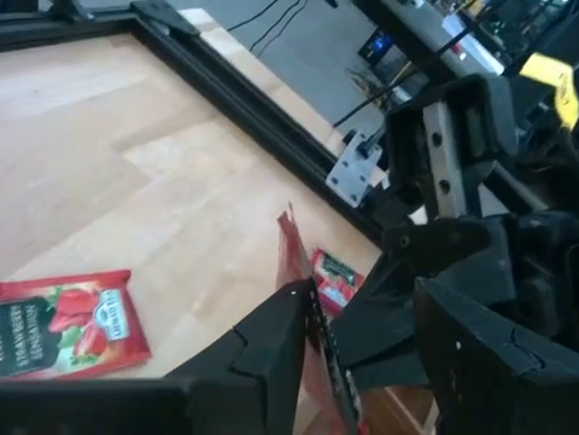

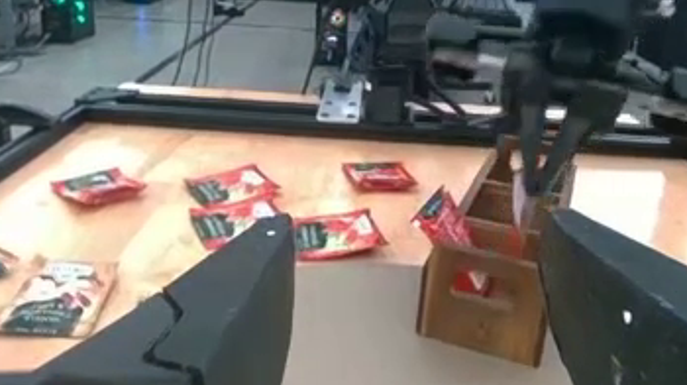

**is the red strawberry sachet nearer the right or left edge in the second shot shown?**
right

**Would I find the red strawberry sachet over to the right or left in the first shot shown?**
left

